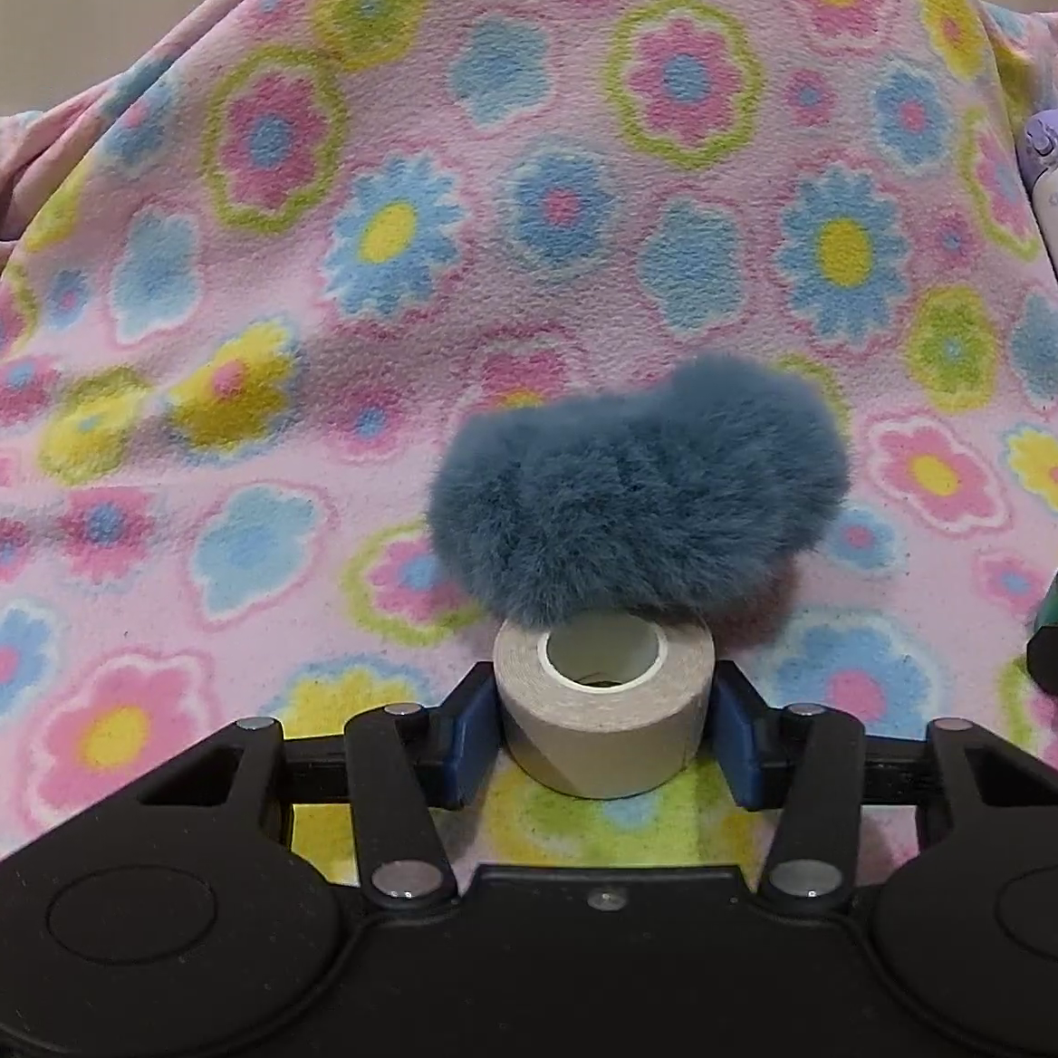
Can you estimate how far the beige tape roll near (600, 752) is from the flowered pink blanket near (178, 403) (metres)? Approximately 0.208 meters
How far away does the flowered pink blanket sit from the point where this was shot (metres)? Approximately 0.218 meters
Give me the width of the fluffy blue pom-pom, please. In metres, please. Approximately 0.052 meters
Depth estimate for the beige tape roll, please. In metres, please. Approximately 0.125 meters
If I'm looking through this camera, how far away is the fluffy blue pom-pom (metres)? Approximately 0.134 meters
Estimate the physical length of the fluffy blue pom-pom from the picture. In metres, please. Approximately 0.100 meters
